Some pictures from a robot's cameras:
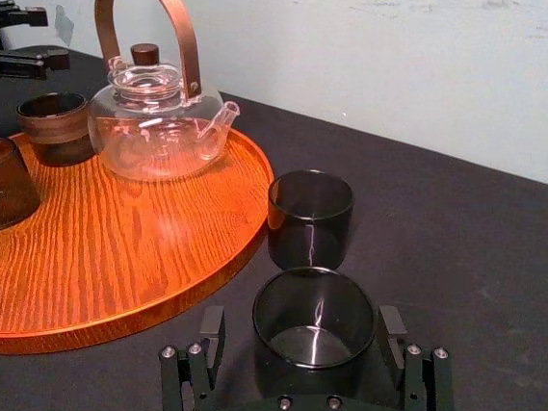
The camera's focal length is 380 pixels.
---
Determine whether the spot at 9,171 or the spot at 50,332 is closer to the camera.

The spot at 50,332

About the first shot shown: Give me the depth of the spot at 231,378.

Roughly 0.229 m

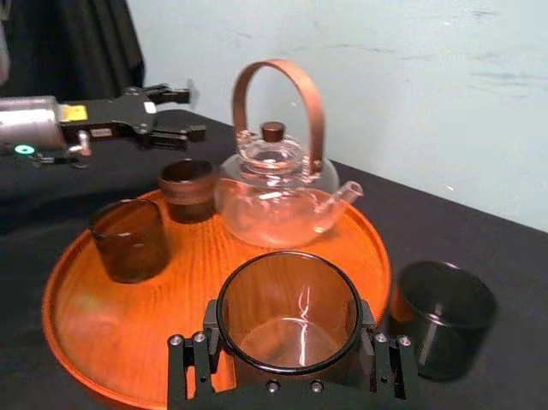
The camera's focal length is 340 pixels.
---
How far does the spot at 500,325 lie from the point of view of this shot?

Roughly 0.276 m

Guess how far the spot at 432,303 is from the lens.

Roughly 0.280 m

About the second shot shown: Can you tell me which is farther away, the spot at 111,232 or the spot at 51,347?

The spot at 111,232

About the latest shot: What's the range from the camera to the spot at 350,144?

Roughly 0.548 m

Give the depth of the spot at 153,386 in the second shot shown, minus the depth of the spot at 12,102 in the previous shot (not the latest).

-0.336 m

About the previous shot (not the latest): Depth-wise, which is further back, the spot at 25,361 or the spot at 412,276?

The spot at 412,276

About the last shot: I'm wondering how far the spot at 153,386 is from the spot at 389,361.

Roughly 0.175 m

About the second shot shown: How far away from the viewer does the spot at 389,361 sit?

Roughly 0.146 m

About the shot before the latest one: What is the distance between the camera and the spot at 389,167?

Roughly 0.425 m

